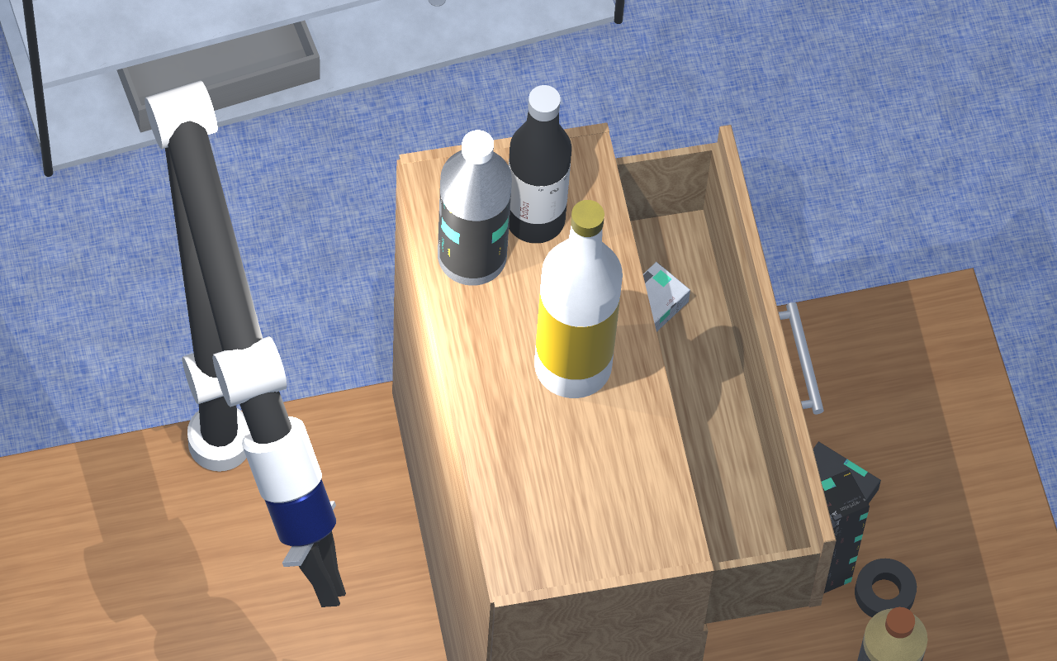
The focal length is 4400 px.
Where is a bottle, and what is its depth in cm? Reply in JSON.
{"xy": [893, 637], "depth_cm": 460.3}
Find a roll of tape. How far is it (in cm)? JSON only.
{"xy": [888, 573], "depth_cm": 476.1}
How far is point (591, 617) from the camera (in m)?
4.245
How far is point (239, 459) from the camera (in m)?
4.795
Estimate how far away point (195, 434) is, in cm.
478.8
